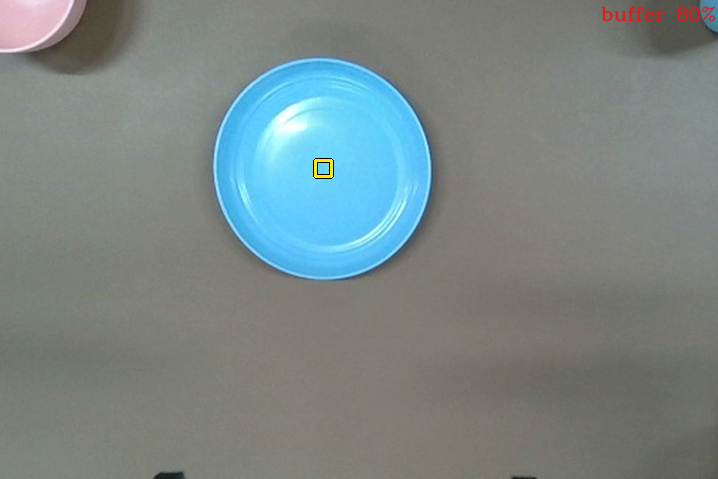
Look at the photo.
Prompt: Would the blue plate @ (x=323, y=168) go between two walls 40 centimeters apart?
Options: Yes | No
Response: Yes

